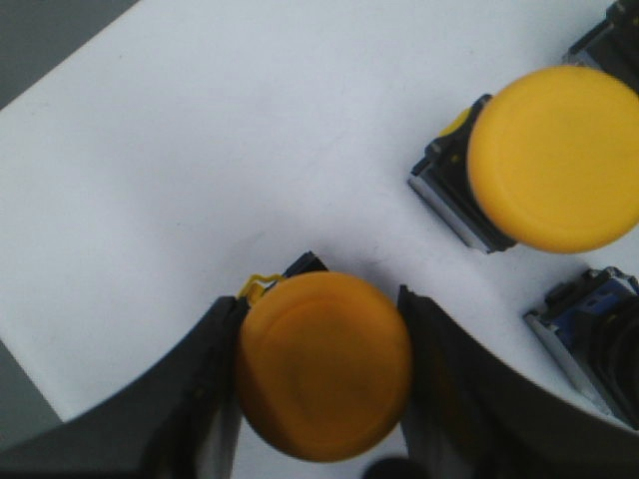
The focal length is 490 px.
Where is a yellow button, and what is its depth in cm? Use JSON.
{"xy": [553, 149], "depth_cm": 9.8}
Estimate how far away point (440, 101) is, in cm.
17.4
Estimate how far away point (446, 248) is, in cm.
17.3
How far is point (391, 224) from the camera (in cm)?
17.4
